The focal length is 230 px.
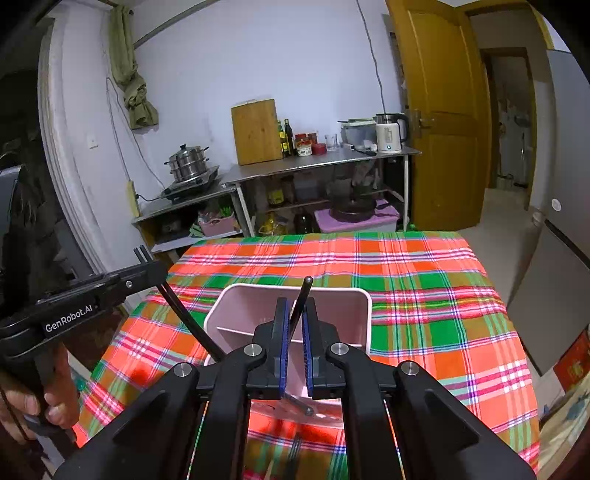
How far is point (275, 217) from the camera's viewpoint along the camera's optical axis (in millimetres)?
1683

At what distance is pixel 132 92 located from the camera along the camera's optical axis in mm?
997

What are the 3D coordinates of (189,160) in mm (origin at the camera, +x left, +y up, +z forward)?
(632, 533, 1213)

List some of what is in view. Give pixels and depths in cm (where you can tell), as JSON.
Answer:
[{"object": "black chopstick", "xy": [302, 295]}, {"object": "pink divided utensil holder", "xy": [332, 295], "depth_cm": 20.7}]

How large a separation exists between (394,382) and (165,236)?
162.7cm

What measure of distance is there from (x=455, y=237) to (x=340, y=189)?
1.160 metres

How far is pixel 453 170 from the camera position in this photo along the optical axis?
4.227 ft

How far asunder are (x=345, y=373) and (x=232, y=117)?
1668 mm

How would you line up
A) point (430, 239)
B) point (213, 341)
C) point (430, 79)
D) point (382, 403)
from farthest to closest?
point (430, 79)
point (430, 239)
point (213, 341)
point (382, 403)

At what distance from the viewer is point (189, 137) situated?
1406 millimetres

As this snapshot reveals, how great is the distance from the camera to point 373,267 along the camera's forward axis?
423 millimetres

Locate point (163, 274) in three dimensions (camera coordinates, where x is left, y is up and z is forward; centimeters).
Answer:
(10.4, -2.1, 16.1)

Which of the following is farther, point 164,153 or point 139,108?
point 164,153

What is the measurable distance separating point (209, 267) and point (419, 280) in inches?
18.25

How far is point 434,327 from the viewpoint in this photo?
0.270 m

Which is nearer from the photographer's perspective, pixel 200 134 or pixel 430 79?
pixel 430 79

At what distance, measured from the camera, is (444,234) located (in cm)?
47.1

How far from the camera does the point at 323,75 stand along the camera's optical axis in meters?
1.241
